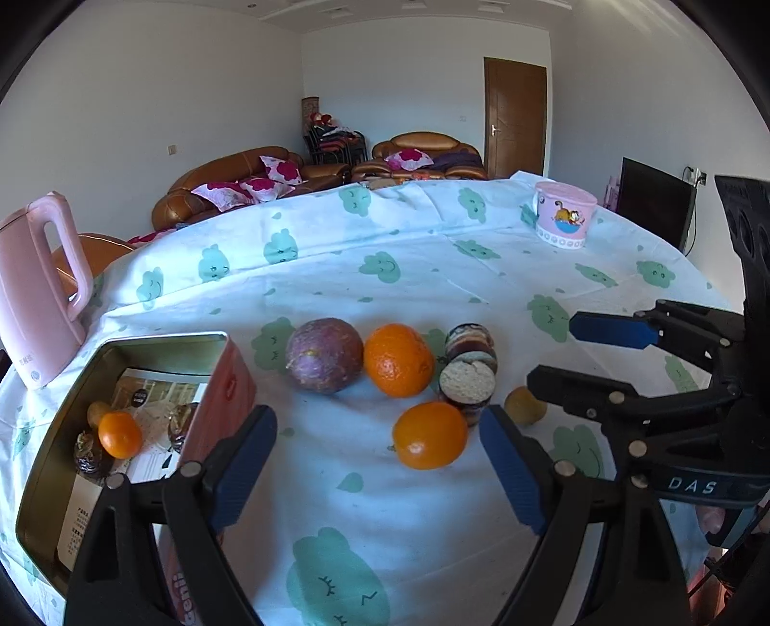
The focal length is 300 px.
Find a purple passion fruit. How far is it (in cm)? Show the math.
Pixel: (323, 355)
Edge pixels: (286, 356), (363, 356)
Size in the image = 363 − 286 = 77 px
True size ≈ 4.6 cm
Distance = focal length × true size / size in the image = 300 × 4.6 / 77 = 17.9 cm
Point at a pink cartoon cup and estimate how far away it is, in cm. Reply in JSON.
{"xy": [564, 218], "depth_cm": 34.0}
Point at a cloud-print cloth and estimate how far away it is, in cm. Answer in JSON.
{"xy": [385, 269], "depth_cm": 32.2}
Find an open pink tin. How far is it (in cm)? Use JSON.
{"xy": [225, 380], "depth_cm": 15.4}
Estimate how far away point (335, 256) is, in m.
0.348
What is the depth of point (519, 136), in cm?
309.5
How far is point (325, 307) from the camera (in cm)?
26.7
